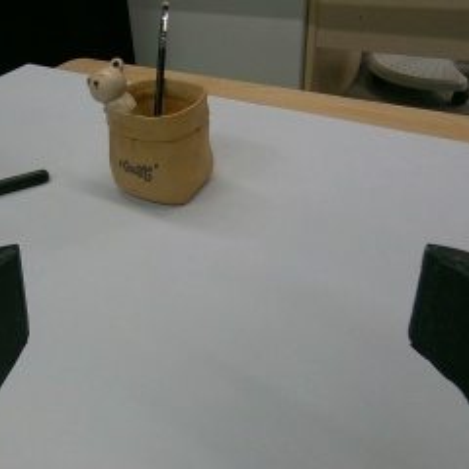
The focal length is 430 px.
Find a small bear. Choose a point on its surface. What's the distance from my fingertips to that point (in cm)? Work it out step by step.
Where the fingertips would meet: at (212, 259), depth ≈ 11.2 cm
Small bear: at (106, 83), depth ≈ 29.5 cm
Forward = object depth − fingertip depth = 29.5 − 11.2 = 18.3 cm
Right of the fingertips ≈ -5.9 cm
Down from the fingertips ≈ -11.2 cm
Straight-line distance = √(forward² + right² + down²) = √(18.3² + (-5.9)² + (-11.2)²) = 22.3 cm
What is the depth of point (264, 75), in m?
1.529
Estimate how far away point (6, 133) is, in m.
0.478
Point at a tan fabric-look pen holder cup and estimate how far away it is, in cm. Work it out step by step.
Location: (161, 145)
Edges: (109, 145), (209, 140)
Size in pixels = √((209 − 109)² + (145 − 140)²) = 100 px
True size ≈ 7.6 cm
Distance = focal length × true size / size in pixels = 430 × 7.6 / 100 = 32.7 cm
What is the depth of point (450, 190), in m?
0.315
